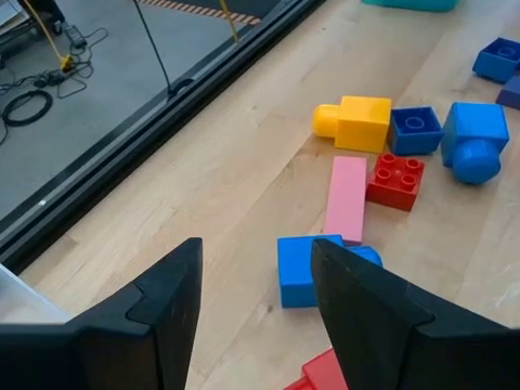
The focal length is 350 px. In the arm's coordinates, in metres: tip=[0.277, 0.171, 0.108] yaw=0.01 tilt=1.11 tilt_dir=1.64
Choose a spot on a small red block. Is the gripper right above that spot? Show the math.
Small red block: pixel (398, 172)
Going straight down, the gripper lands at: (270, 374)
Offset right in the picture ≈ 0.101 m
Offset up in the picture ≈ 0.119 m
Picture right, in the arm's axes = (cos(yaw), sin(yaw)) = (cos(0.01), sin(0.01)) = (1.000, 0.010)
Picture up, in the arm's axes = (-sin(yaw), cos(yaw)) = (-0.010, 1.000)
Move = offset right · picture right + offset up · picture up = 0.101 · (1.000, 0.010) + 0.119 · (-0.010, 1.000) = (0.100, 0.120) m
Goal = tip + move = (0.277, 0.171) + (0.100, 0.120) = (0.377, 0.291) m
Distance to move = √(0.100² + 0.120²) = 0.156 m
Lined up (within 0.02 m)? 0.156 ≥ 0.02, so no
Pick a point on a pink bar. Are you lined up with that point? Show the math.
Pink bar: pixel (347, 185)
Going straight down, the gripper lands at: (270, 374)
Offset right in the picture ≈ 0.065 m
Offset up in the picture ≈ 0.115 m
Picture right, in the arm's axes = (cos(yaw), sin(yaw)) = (cos(0.01), sin(0.01)) = (1.000, 0.010)
Picture up, in the arm's axes = (-sin(yaw), cos(yaw)) = (-0.010, 1.000)
Move = offset right · picture right + offset up · picture up = 0.065 · (1.000, 0.010) + 0.115 · (-0.010, 1.000) = (0.064, 0.116) m
Goal = tip + move = (0.277, 0.171) + (0.064, 0.116) = (0.341, 0.287) m
Distance to move = √(0.064² + 0.116²) = 0.132 m
Lined up (within 0.02 m)? 0.132 ≥ 0.02, so no
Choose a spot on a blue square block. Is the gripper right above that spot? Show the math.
Blue square block: pixel (504, 57)
Going straight down, the gripper lands at: (270, 374)
Offset right in the picture ≈ 0.222 m
Offset up in the picture ≈ 0.231 m
Picture right, in the arm's axes = (cos(yaw), sin(yaw)) = (cos(0.01), sin(0.01)) = (1.000, 0.010)
Picture up, in the arm's axes = (-sin(yaw), cos(yaw)) = (-0.010, 1.000)
Move = offset right · picture right + offset up · picture up = 0.222 · (1.000, 0.010) + 0.231 · (-0.010, 1.000) = (0.220, 0.233) m
Goal = tip + move = (0.277, 0.171) + (0.220, 0.233) = (0.497, 0.404) m
Distance to move = √(0.220² + 0.233²) = 0.320 m
Lined up (within 0.02 m)? 0.320 ≥ 0.02, so no
